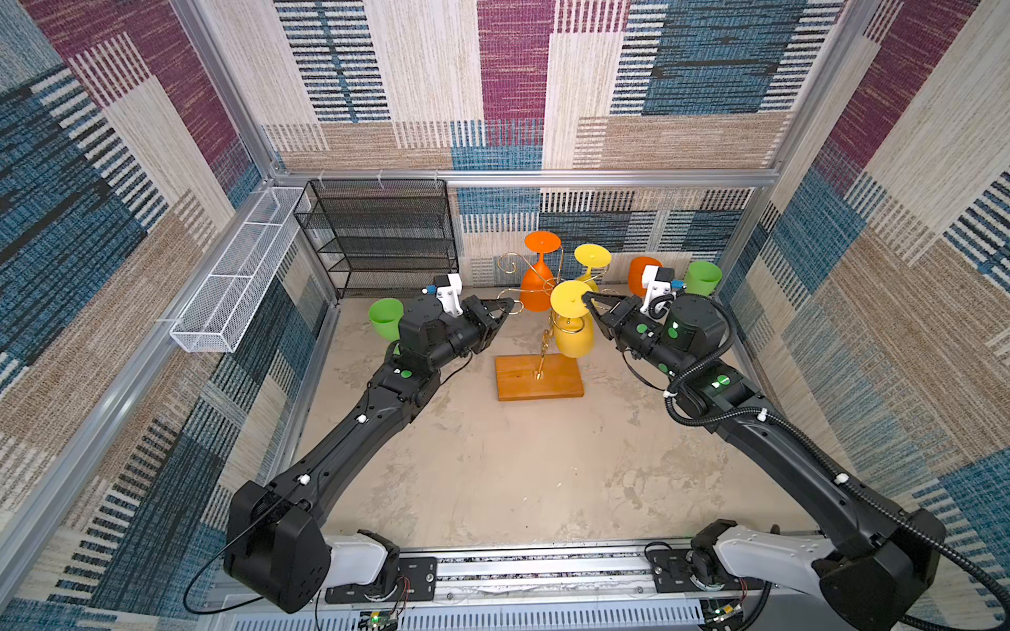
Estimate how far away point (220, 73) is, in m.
0.767
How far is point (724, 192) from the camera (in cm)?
105.3
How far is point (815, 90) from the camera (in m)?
0.834
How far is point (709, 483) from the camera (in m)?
0.864
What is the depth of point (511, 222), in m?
1.103
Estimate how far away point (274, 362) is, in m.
0.961
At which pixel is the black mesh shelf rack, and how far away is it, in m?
(369, 233), 1.115 m
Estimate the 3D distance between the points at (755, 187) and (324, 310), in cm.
126.8
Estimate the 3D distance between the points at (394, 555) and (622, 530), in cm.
44.3
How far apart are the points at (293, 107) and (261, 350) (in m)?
0.536
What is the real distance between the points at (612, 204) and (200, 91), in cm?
92.3
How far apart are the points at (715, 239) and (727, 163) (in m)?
0.244
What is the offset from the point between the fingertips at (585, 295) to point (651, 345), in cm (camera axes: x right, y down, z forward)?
8.2, 8.4, -9.5
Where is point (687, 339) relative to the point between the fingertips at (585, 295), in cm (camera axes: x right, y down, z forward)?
10.3, 7.2, -17.1
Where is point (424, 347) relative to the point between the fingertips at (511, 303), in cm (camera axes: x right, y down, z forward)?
-12.5, 7.4, -15.9
